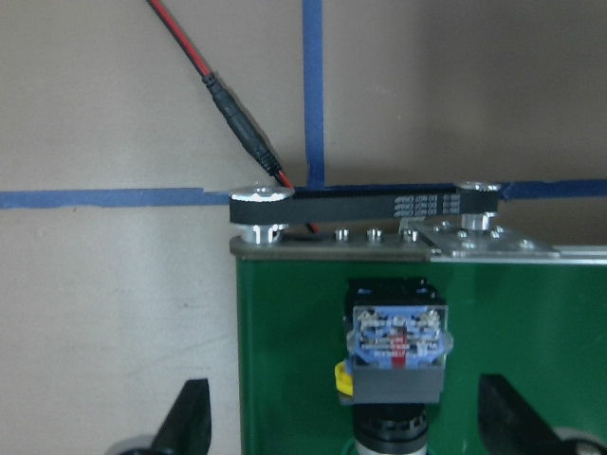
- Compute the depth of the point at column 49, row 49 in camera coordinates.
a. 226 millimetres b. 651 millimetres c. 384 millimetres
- a.
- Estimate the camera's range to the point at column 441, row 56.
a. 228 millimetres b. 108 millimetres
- a.
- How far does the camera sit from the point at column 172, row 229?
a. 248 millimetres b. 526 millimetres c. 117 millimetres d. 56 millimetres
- a.
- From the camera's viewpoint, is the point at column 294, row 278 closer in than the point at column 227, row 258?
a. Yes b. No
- a.
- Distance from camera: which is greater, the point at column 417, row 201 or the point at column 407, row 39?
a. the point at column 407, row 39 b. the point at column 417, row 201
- a.
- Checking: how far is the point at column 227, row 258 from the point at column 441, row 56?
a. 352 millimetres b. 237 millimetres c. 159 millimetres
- c.
